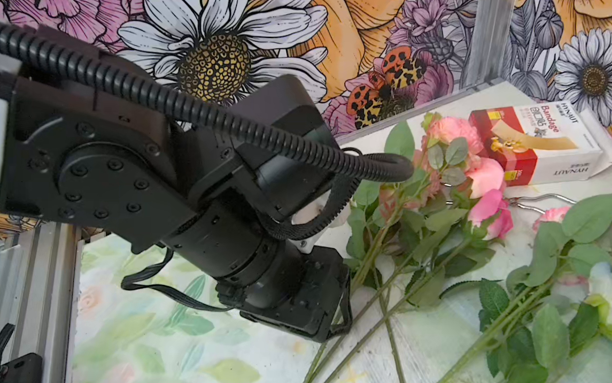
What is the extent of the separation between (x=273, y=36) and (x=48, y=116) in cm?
38.6

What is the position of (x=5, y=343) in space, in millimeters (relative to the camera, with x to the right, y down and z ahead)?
(-316, 152, 408)

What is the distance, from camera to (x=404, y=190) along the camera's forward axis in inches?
16.00

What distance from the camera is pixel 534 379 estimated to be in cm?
27.9

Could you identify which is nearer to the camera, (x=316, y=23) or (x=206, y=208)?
(x=206, y=208)

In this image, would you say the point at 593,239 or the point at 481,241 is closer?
the point at 593,239

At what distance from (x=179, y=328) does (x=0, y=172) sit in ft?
0.94

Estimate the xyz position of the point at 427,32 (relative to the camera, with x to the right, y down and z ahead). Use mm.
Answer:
(193, -229, 564)

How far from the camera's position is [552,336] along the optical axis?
277 mm

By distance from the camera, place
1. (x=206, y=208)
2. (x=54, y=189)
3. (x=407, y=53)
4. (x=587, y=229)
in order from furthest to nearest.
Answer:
(x=407, y=53), (x=587, y=229), (x=206, y=208), (x=54, y=189)

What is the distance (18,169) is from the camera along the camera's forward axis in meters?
0.16

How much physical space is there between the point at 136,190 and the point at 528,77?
0.61 meters

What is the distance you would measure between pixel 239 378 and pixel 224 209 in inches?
8.36

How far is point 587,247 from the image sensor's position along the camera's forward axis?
0.31 m

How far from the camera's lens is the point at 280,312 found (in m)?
0.28

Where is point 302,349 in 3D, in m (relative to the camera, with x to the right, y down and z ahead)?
(-0.002, 0.152, 0.359)

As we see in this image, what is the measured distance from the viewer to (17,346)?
0.43 meters

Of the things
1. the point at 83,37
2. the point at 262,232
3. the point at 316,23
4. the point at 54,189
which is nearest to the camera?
the point at 54,189

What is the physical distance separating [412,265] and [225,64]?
33.9 centimetres

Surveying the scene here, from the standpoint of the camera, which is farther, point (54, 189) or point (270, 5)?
point (270, 5)

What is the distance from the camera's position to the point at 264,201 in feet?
0.68

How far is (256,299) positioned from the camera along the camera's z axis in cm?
26.6

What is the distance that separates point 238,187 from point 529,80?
56.1cm
